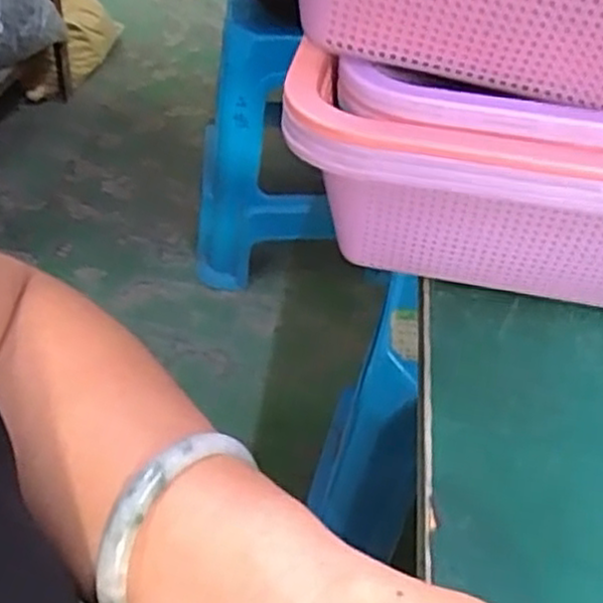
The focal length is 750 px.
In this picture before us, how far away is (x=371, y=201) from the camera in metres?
0.302

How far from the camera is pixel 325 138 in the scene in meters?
0.279

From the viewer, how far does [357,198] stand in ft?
0.995

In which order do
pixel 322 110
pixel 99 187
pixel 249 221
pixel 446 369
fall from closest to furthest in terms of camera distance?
pixel 322 110
pixel 446 369
pixel 249 221
pixel 99 187

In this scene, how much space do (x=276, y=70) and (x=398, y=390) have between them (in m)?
0.635

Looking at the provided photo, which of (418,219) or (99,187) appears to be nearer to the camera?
(418,219)

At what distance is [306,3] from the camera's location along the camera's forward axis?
0.271 m

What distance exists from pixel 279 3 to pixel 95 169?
0.733 meters

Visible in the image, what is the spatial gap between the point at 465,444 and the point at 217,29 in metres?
1.872

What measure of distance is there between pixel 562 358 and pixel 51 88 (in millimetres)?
1690

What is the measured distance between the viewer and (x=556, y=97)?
280 millimetres

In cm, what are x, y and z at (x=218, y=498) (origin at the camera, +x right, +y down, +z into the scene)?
(-2.5, 5.8, 22.6)

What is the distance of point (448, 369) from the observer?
32.1 centimetres

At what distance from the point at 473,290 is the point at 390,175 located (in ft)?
0.320

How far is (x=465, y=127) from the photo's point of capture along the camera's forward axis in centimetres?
27.6

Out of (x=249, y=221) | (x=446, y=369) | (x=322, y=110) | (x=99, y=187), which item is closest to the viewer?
(x=322, y=110)

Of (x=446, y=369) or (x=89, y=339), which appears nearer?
(x=89, y=339)

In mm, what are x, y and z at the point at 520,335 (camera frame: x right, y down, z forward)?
(97, 15, 337)

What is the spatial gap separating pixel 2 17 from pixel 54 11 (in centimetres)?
16.2

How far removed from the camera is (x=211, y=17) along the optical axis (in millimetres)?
2038

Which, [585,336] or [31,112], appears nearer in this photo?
[585,336]

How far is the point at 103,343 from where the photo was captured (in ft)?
0.961

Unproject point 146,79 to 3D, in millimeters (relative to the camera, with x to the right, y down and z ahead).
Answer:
(-390, -561, 1854)
